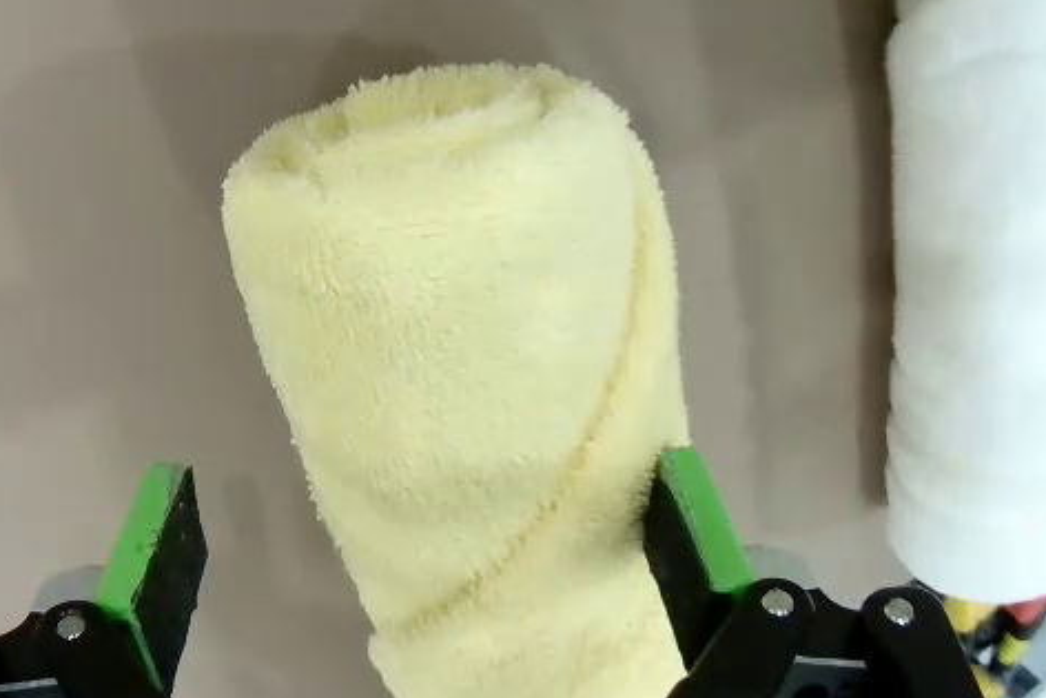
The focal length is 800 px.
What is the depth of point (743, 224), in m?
0.21
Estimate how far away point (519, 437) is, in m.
0.13
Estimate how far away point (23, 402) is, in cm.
17.9
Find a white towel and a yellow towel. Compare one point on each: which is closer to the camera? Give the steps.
White towel: at (1009, 218), depth ≈ 16.1 cm
Yellow towel: at (468, 375), depth ≈ 12.4 cm
Comparison: 12.4 < 16.1
Answer: yellow towel
